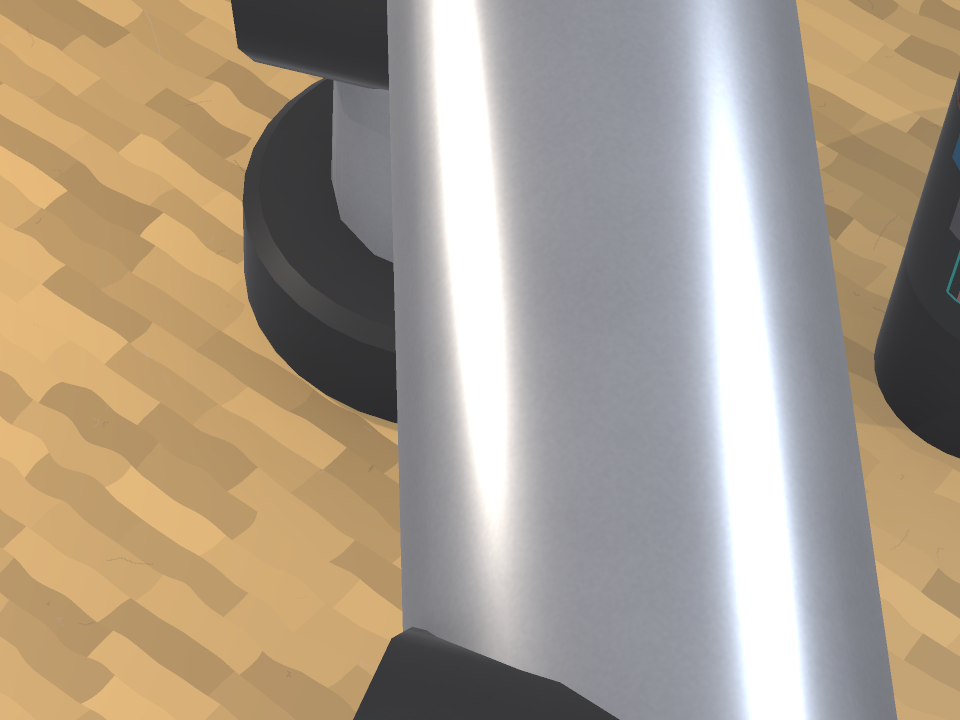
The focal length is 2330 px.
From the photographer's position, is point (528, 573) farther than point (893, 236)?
No

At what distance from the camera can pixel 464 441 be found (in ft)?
0.972

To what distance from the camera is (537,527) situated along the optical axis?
0.282 m

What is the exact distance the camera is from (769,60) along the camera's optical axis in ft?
1.070

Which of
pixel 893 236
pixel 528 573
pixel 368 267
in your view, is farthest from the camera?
pixel 893 236

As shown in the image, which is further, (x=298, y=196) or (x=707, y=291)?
(x=298, y=196)

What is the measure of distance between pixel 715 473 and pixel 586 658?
0.029m

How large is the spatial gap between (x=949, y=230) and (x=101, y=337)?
212 mm

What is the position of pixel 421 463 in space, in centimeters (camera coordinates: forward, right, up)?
(30.4, -0.8, -1.4)

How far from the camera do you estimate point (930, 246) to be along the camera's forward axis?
55.0cm

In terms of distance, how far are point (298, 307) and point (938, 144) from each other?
15.6 centimetres

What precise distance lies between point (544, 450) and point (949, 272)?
0.279 m

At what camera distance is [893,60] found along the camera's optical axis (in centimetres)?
67.3

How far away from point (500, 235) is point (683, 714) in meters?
0.072

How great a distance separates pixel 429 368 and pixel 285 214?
0.272m

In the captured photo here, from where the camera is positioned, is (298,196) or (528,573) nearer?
(528,573)

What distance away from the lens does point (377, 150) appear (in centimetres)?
53.9

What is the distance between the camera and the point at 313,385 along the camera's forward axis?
1.901ft

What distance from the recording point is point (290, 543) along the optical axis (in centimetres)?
55.4

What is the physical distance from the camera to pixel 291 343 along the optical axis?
575 millimetres

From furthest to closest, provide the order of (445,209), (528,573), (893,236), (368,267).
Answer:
1. (893,236)
2. (368,267)
3. (445,209)
4. (528,573)

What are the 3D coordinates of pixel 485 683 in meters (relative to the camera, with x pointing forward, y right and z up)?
(0.269, 0.001, -0.037)

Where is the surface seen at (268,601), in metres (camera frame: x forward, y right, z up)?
(0.544, -0.049, -0.056)
